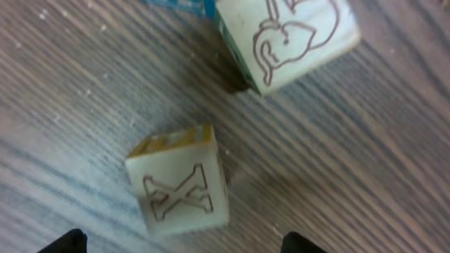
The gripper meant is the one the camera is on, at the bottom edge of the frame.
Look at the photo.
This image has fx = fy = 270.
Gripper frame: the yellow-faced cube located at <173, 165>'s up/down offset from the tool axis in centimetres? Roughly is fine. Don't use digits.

Up by three centimetres.

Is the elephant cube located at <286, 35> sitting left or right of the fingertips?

Right.

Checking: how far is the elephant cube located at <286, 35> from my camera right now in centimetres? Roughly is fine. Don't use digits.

Seven centimetres.

